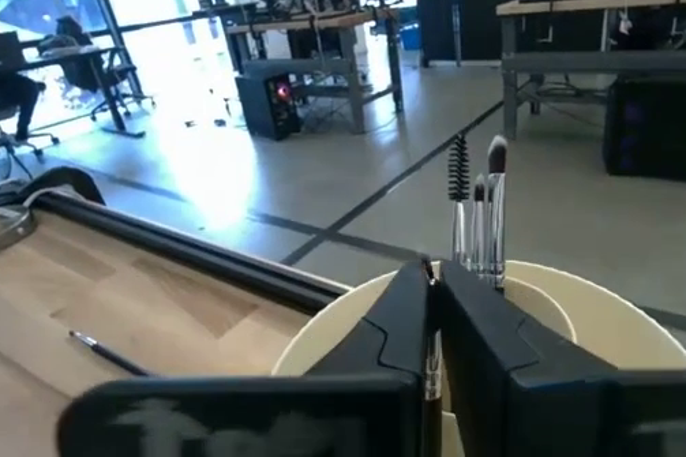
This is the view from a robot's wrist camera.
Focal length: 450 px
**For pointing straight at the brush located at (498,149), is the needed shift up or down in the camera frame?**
up

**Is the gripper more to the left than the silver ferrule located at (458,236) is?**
yes

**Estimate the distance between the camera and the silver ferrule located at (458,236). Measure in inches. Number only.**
6.3

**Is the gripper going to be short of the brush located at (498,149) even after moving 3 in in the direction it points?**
no

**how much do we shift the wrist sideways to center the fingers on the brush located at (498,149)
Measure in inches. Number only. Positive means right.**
1.0

